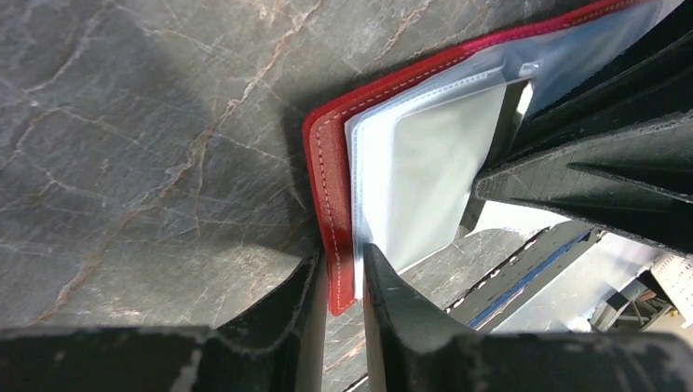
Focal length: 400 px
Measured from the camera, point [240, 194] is eleven centimetres away.
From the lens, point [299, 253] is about fifteen centimetres away.
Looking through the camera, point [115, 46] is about eight centimetres away.
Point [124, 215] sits ten centimetres from the camera.
